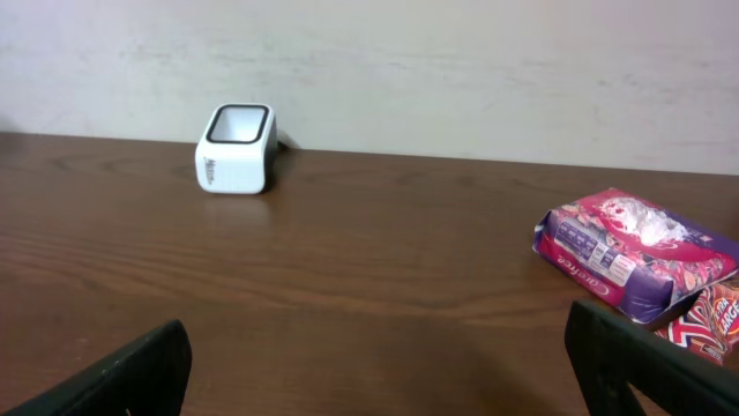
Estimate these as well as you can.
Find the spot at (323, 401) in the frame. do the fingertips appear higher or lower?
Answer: higher
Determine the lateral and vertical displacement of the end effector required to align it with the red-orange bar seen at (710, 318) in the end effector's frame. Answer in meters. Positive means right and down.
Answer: [0.255, 0.119]
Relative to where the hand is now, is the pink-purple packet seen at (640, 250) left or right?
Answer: right
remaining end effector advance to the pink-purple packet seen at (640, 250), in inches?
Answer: 7.7
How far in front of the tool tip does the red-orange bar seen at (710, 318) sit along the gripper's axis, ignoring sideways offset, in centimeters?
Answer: 14.6
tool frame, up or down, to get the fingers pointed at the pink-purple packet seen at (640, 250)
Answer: down
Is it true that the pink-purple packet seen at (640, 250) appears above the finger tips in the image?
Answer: yes
